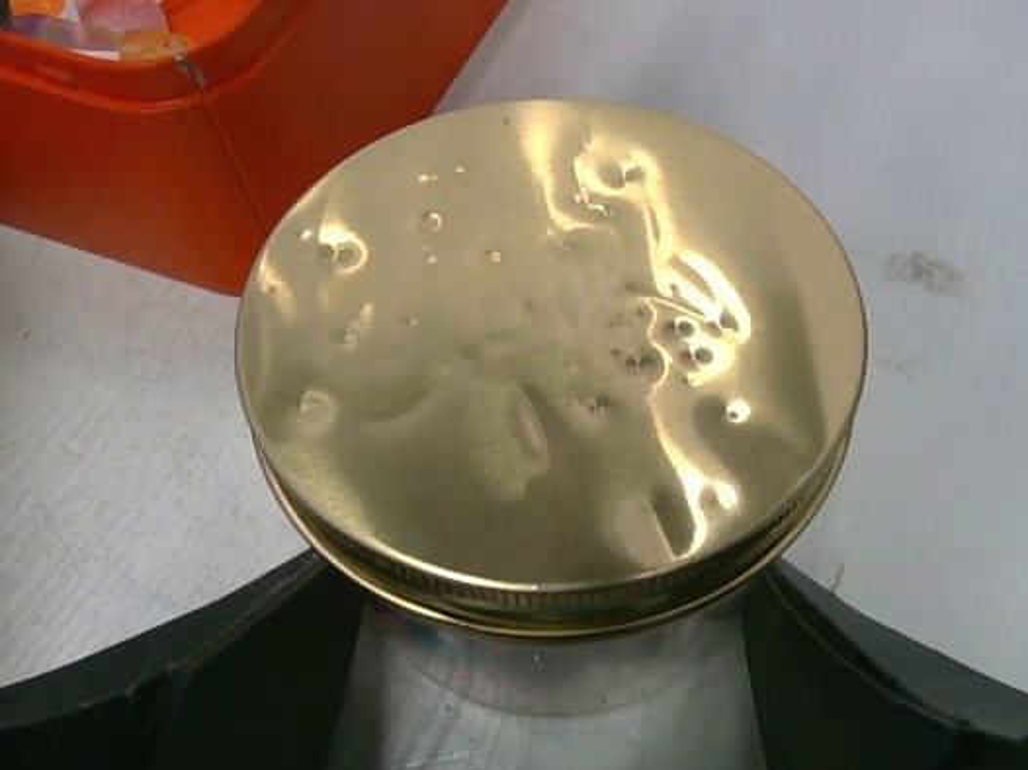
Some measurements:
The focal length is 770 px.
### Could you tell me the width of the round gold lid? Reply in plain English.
The round gold lid is roughly 7.7 cm across.

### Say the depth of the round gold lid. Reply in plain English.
The distance from the camera to the round gold lid is 9.6 cm.

